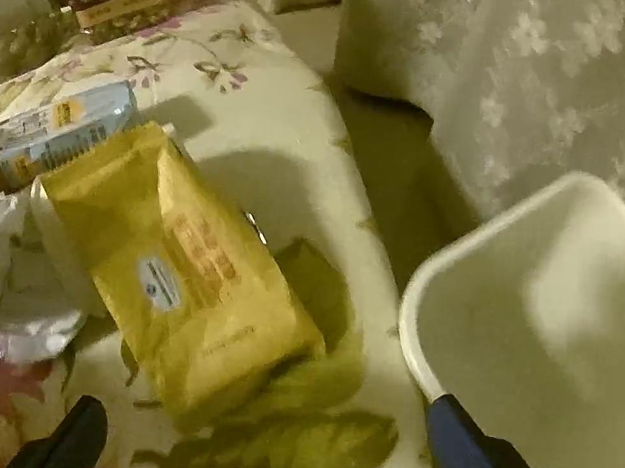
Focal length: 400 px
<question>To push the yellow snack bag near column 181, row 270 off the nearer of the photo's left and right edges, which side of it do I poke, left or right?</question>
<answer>right</answer>
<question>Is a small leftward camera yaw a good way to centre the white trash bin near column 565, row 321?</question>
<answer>no</answer>
